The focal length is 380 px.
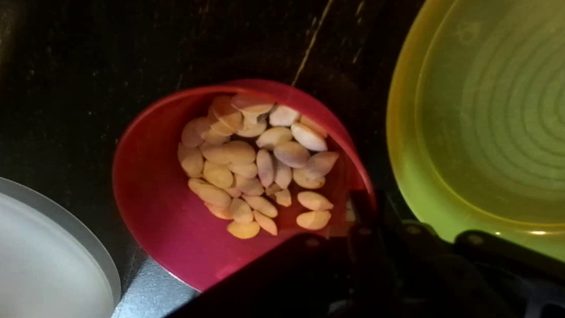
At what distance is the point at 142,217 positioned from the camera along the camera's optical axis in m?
0.192

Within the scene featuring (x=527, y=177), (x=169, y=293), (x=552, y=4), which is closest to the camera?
(x=552, y=4)

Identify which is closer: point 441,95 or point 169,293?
point 441,95

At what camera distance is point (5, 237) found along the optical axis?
21.2 centimetres

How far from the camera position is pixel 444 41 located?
162 millimetres

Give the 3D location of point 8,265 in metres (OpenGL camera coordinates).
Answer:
(-0.144, -0.056, -0.205)

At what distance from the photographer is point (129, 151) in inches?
6.84

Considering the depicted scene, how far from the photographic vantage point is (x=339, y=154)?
0.193 metres

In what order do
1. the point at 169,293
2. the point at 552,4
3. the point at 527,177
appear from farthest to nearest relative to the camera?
1. the point at 169,293
2. the point at 527,177
3. the point at 552,4

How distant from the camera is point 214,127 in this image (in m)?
0.191

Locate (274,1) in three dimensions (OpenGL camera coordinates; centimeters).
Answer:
(-0.3, 6.9, -16.8)

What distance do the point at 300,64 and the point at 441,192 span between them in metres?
0.102

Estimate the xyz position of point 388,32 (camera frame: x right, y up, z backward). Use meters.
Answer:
(0.047, 0.056, -0.167)

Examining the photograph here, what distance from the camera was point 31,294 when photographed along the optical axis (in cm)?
21.0

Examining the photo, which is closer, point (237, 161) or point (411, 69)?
point (411, 69)

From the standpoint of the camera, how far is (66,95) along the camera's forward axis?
0.209 m

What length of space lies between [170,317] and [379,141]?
0.138m

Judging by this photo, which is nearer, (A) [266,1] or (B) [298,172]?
(A) [266,1]

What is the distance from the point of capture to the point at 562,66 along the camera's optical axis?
16.0 centimetres

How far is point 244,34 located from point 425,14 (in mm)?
79

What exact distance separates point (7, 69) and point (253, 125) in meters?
0.133
